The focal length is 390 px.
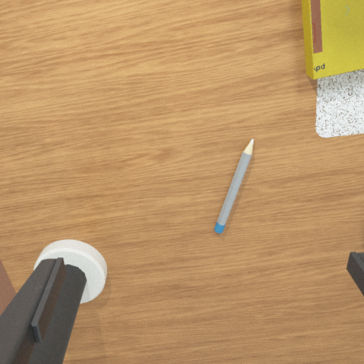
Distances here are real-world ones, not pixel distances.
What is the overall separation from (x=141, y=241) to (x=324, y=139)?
243 mm

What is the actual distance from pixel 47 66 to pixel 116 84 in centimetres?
7.0

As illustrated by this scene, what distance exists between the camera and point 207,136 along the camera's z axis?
0.415 meters

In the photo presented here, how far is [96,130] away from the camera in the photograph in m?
0.411

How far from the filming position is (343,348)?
0.561 meters

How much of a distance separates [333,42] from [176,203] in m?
0.230

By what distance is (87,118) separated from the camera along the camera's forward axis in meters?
0.405

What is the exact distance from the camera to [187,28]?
14.42 inches

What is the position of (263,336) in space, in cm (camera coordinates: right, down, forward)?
(11.6, 21.9, 55.1)

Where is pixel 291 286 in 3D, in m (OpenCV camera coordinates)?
(0.143, 0.136, 0.509)

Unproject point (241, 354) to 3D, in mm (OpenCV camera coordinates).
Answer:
(87, 253, 568)

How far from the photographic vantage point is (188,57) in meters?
0.379

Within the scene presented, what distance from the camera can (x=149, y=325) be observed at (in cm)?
54.1

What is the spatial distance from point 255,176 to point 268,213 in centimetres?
5.3

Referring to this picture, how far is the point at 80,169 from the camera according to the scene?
0.431 m

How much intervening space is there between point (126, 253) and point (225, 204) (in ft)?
0.467

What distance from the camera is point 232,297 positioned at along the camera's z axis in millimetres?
517
